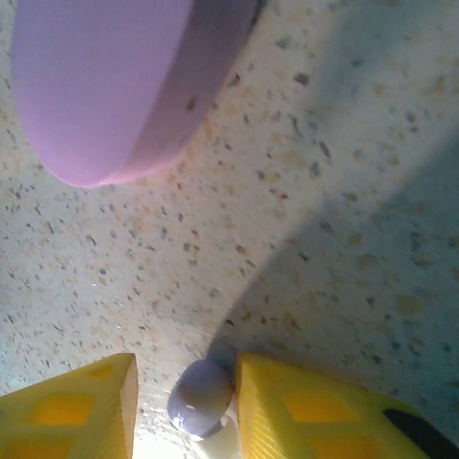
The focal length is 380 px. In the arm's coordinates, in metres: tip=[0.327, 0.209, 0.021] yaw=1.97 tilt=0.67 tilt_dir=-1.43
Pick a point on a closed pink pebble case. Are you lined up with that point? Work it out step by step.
Closed pink pebble case: at (112, 86)
Spot straight below the gripper: (188, 370)
Gap right in the image ≈ -0.002 m
Gap up in the image ≈ 0.066 m
Image right, in the arm's axes = (cos(yaw), sin(yaw)) = (cos(1.97), sin(1.97)) = (-0.389, 0.921)
Image up, in the arm's axes = (-sin(yaw), cos(yaw)) = (-0.921, -0.389)
Move = gap right · image right + gap up · image up = -0.002 · (-0.389, 0.921) + 0.066 · (-0.921, -0.389) = (-0.060, -0.028) m
New position = tip + move = (0.327, 0.209) + (-0.060, -0.028) = (0.267, 0.181) m
Length of the move = √((-0.060)² + (-0.028)²) = 0.066 m
Lined up (within 0.02 m)? 0.066 ≥ 0.02, so no
